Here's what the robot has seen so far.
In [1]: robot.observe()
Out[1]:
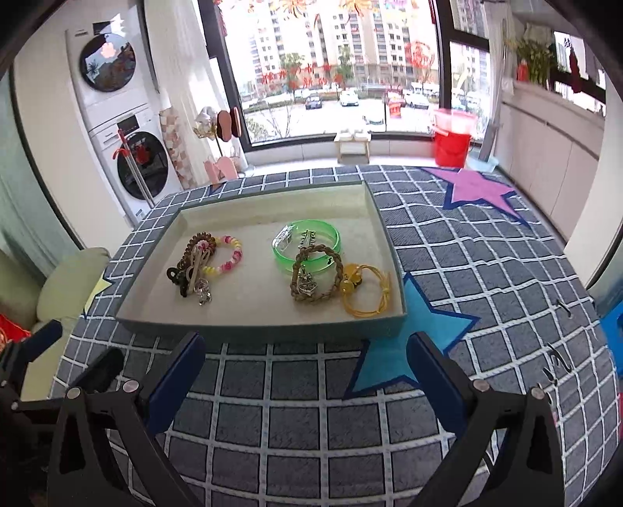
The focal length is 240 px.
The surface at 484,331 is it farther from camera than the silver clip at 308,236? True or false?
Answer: False
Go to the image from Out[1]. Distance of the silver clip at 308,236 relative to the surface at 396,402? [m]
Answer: Best guess: 0.196 m.
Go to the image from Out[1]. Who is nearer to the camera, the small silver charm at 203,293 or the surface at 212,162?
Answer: The small silver charm at 203,293 sits closer.
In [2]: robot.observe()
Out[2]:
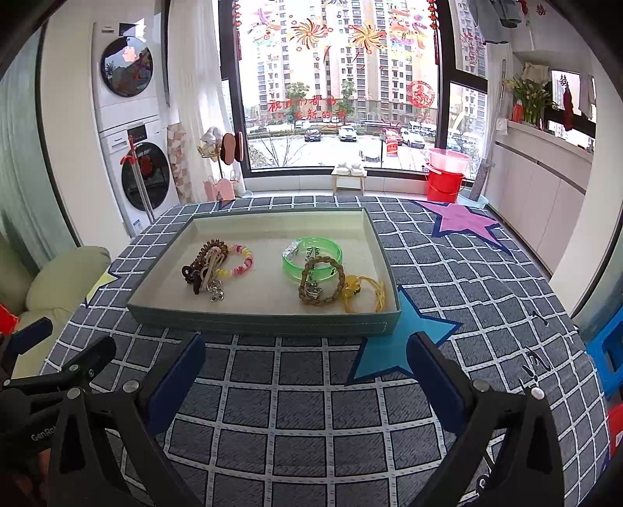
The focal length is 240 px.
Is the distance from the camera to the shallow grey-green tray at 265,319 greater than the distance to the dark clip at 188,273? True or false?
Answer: False
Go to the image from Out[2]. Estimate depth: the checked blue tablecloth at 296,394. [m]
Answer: 0.175 m.
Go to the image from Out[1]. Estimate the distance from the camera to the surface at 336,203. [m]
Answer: Depth: 0.317 m.
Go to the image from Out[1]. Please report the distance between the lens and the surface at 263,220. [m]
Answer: Somewhere near 0.324 m.
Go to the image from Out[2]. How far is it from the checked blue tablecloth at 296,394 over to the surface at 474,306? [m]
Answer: Roughly 0.220 m in a straight line.
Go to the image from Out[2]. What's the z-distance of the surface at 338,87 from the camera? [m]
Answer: 1.532 m, roughly.
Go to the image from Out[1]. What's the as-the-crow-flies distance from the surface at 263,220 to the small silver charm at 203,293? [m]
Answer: Just about 0.136 m.
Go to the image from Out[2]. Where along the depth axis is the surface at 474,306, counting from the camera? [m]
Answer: Roughly 0.228 m from the viewpoint.
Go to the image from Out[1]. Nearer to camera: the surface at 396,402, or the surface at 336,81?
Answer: It looks like the surface at 396,402 is nearer.
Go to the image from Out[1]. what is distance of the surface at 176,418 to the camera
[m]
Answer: Close to 0.154 m.
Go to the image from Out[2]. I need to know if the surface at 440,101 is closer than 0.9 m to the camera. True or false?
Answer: False
